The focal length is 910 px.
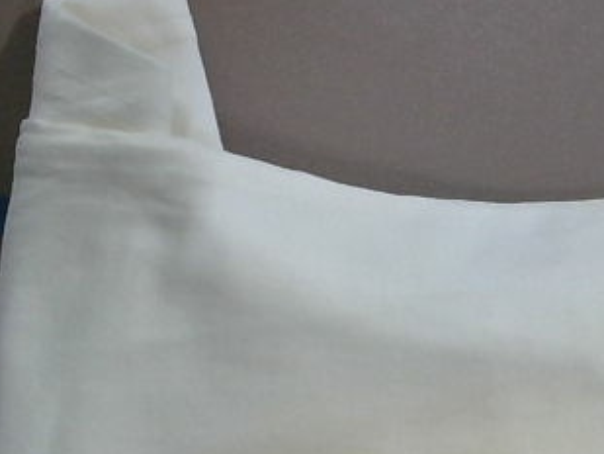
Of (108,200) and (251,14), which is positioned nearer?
(108,200)

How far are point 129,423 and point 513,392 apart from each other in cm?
10.5

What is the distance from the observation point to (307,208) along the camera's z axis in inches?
9.46

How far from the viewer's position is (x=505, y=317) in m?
0.26

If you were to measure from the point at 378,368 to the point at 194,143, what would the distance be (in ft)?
0.25

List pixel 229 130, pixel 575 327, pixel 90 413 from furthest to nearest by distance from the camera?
pixel 575 327, pixel 229 130, pixel 90 413

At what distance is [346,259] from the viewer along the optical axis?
0.795 feet

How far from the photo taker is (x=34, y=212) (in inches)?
8.60

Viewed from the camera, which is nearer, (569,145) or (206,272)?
(206,272)

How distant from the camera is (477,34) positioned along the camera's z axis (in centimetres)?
26.8

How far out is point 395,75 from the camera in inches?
10.19

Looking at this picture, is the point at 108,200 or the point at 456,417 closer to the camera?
the point at 108,200

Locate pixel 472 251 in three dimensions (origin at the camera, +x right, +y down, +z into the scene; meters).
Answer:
(0.046, 0.006, 0.256)

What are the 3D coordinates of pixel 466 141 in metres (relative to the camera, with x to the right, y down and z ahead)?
(0.047, -0.025, 0.266)

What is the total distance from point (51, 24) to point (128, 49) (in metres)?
0.02

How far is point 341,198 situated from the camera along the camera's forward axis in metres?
0.24

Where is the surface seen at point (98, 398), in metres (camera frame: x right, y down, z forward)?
(-0.049, 0.041, 0.220)

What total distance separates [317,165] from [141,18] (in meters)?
0.06

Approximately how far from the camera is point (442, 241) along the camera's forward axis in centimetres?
25.4

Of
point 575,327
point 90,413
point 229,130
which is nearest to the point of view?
point 90,413

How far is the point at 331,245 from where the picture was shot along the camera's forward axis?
0.792 feet

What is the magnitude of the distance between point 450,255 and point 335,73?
59mm

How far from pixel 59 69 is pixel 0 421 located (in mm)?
86
